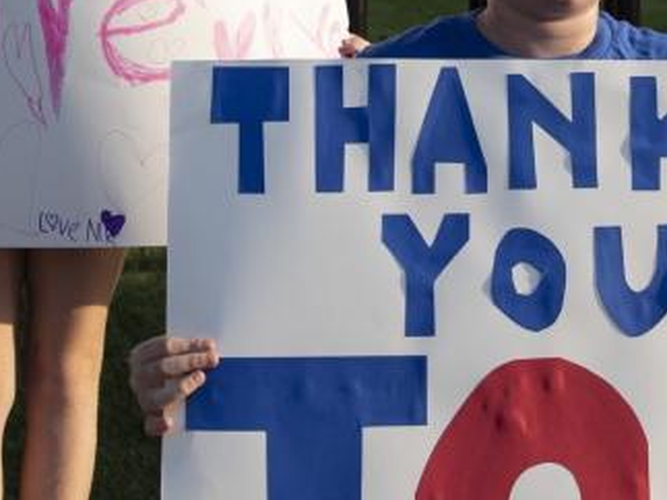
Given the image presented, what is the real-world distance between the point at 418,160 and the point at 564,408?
0.31m

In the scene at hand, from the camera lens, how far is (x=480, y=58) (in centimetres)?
223

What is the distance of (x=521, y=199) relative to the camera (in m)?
2.18

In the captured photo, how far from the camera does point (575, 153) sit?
7.18ft

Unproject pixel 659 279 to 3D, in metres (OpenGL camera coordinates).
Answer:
(0.35, -0.03, -2.21)

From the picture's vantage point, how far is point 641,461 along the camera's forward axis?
2.20 m

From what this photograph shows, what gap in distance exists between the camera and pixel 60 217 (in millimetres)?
2511

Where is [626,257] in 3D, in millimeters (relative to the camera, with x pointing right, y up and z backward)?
(315, -7, -2201)

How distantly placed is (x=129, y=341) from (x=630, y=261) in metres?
3.53

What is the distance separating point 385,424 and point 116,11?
659 millimetres

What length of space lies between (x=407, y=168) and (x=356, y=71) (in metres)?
0.12

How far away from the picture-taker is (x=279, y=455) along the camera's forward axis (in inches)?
84.7

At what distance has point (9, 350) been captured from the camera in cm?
264

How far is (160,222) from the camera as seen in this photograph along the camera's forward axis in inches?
100

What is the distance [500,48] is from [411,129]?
22cm

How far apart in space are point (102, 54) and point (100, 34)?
25 millimetres

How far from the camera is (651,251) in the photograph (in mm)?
2207

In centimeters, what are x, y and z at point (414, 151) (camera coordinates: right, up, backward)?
(9, 10, -217)
